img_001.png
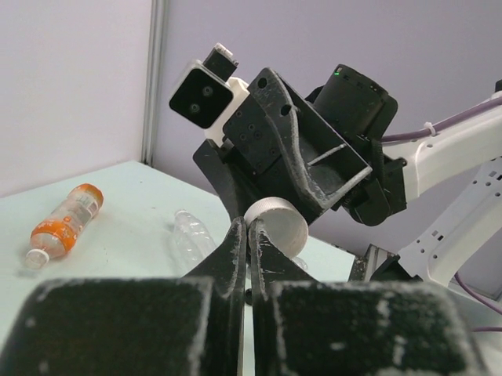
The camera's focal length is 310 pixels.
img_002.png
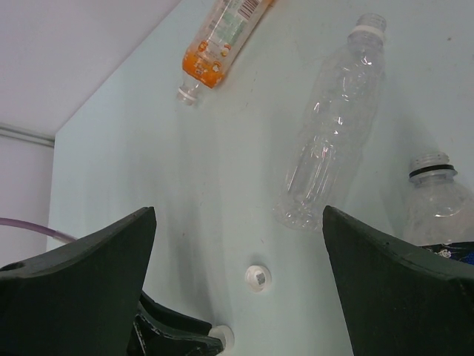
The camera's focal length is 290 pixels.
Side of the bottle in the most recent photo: right.
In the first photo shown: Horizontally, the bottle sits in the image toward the left.
